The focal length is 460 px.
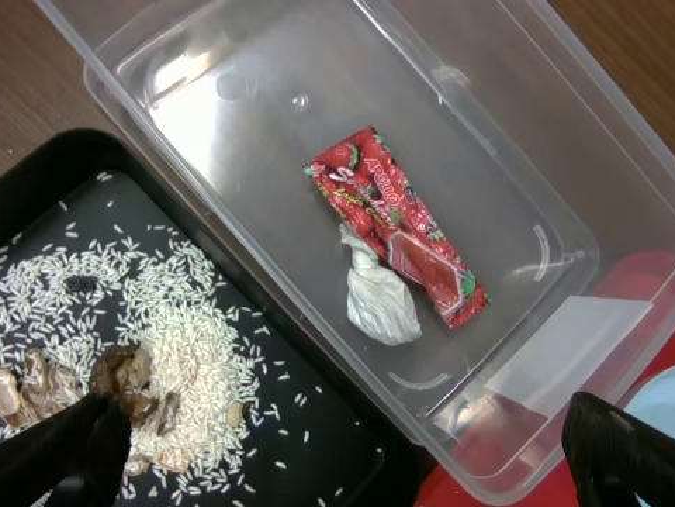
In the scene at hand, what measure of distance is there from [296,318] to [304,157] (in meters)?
0.10

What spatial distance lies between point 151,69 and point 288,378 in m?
0.21

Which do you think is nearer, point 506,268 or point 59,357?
point 59,357

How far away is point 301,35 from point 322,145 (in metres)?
0.08

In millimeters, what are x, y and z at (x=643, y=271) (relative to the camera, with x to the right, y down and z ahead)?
(170, 10, 248)

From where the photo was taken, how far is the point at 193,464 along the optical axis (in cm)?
26.0

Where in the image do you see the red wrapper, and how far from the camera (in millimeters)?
(395, 227), 276 millimeters

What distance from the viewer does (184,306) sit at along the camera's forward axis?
27.1cm

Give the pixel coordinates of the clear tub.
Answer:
(627,157)

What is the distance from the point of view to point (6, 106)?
0.27 metres

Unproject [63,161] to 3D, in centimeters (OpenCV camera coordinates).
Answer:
(-15.0, -5.0, 25.1)

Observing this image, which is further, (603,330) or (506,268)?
(506,268)

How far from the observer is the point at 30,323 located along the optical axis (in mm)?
257

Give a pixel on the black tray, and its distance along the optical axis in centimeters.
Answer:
(319, 424), 27.5 centimeters

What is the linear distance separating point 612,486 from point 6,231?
299mm

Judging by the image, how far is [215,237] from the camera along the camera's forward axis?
0.891 feet

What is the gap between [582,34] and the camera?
347 millimetres

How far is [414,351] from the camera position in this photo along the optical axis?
0.29 m

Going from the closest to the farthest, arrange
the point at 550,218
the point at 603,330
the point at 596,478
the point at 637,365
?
the point at 596,478
the point at 637,365
the point at 603,330
the point at 550,218

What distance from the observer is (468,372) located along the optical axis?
0.958ft
